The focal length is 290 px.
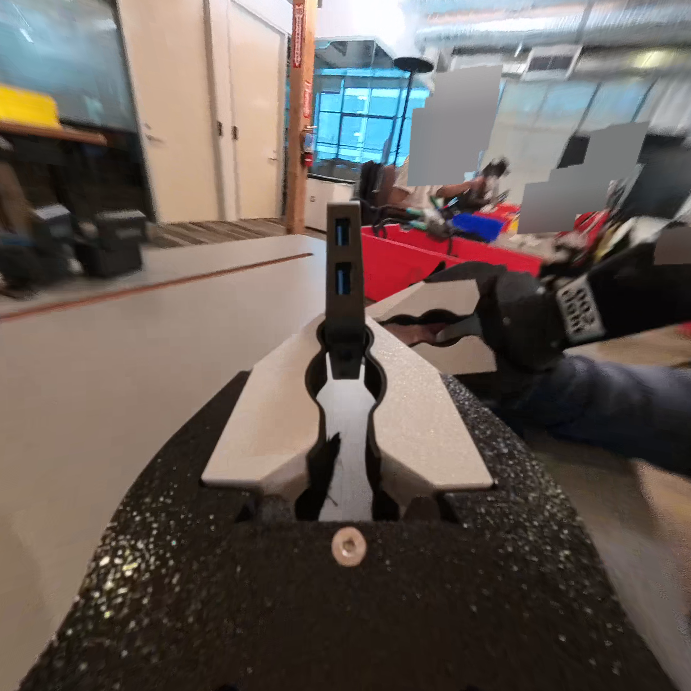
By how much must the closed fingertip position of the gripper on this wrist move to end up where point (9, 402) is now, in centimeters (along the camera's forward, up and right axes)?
(6.8, -5.9, -25.5)

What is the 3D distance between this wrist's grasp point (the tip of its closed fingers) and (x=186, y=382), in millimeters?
192

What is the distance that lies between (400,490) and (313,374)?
0.144 ft

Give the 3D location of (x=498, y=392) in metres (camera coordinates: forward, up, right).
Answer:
(0.187, -0.030, 0.099)

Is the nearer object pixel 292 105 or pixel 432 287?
pixel 432 287

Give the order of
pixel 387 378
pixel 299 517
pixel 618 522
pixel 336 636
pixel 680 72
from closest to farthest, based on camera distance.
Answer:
pixel 336 636 < pixel 387 378 < pixel 299 517 < pixel 618 522 < pixel 680 72

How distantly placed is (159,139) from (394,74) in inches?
149.68

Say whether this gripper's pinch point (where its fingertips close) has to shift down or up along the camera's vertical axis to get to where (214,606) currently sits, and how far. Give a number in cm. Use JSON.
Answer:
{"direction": "down", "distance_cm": 5.4}

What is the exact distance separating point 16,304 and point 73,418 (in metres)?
0.237

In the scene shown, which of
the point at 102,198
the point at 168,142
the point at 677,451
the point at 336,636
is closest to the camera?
the point at 336,636

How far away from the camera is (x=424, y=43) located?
445.7 centimetres

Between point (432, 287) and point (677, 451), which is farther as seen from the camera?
point (677, 451)

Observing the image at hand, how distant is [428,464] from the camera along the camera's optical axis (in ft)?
0.220

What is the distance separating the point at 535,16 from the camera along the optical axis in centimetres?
361.4

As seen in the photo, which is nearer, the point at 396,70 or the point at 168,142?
the point at 168,142

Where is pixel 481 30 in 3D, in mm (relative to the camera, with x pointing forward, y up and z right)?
(3924, 4265, 1834)

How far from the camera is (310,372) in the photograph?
0.314 ft

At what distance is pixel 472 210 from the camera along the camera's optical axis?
326.0 cm

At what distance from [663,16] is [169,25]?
17.356 feet

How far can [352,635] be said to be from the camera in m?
0.041

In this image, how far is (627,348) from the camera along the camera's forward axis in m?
2.303

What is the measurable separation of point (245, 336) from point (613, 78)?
7.144 metres

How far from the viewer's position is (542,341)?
0.201 meters

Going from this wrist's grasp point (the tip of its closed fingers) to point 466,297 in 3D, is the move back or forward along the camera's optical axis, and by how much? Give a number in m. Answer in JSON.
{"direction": "forward", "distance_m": 0.043}

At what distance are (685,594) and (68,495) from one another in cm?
36.7

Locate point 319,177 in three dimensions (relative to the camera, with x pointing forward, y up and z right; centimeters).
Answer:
(443.9, 256.5, -40.0)

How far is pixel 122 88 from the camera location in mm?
2910
